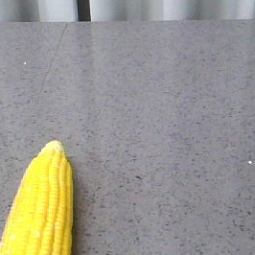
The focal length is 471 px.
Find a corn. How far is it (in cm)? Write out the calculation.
Pixel: (34, 239)
Opposite edges: (4, 231), (72, 239)
Size in the image = √((72 − 4)² + (239 − 231)²) = 68 px
True size ≈ 4.8 cm
Depth = focal length × true size ÷ size in the image = 471 × 4.8 ÷ 68 = 33.2 cm
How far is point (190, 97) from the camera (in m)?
0.551
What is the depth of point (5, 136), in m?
0.501
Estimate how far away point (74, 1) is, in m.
0.753
